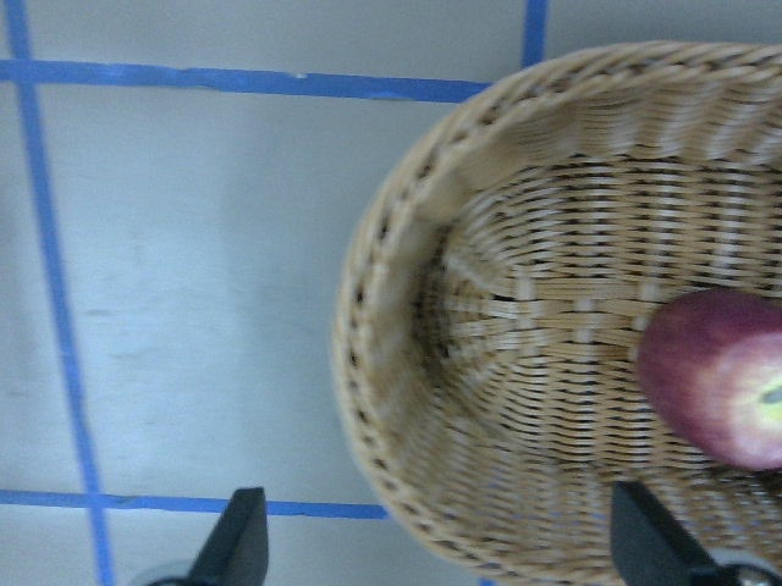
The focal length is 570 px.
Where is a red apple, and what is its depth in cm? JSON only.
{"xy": [710, 350], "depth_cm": 24.5}
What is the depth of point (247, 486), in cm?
33.2
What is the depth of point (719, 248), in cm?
28.5
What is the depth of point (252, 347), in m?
0.305
